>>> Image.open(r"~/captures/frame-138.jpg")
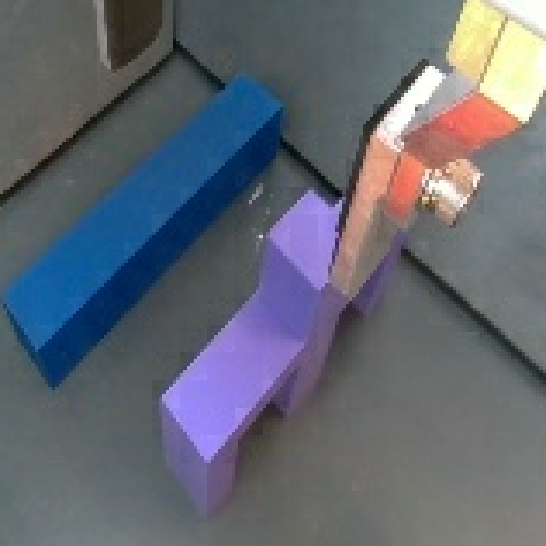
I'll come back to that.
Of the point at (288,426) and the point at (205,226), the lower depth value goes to the point at (288,426).
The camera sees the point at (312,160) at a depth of 15.1 in.
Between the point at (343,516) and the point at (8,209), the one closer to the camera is the point at (343,516).
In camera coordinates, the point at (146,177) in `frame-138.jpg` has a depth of 12.9 in.
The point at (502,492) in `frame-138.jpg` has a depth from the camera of 12.1 in.
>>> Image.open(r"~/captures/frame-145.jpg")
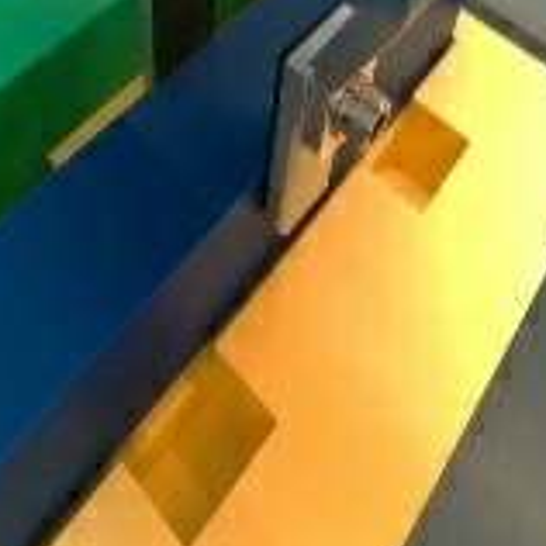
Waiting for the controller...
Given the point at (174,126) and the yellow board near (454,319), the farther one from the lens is the yellow board near (454,319).
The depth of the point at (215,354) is 5.8 in.
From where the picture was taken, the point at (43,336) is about 4.0 in away.
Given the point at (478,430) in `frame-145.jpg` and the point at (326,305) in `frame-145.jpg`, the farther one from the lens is the point at (478,430) in `frame-145.jpg`.
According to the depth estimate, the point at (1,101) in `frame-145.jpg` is 5.5 in from the camera.
